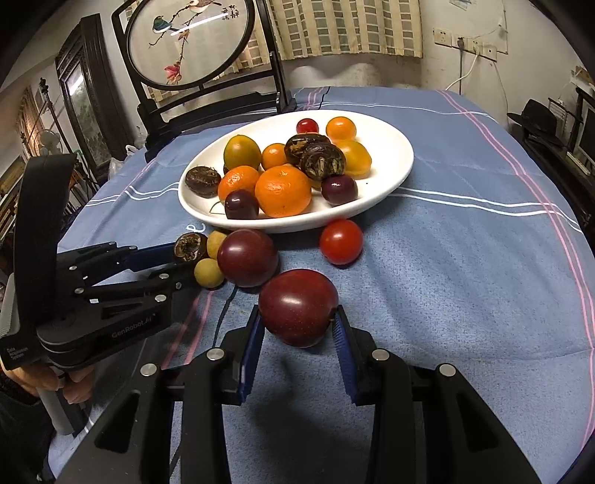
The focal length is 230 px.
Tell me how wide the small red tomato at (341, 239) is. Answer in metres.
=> 0.030
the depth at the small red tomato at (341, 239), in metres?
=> 0.146
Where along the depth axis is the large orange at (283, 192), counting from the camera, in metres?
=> 0.165
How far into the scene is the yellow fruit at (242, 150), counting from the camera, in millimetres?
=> 195
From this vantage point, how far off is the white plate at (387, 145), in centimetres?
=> 22.7
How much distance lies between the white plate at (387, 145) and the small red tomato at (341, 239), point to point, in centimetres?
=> 15.8
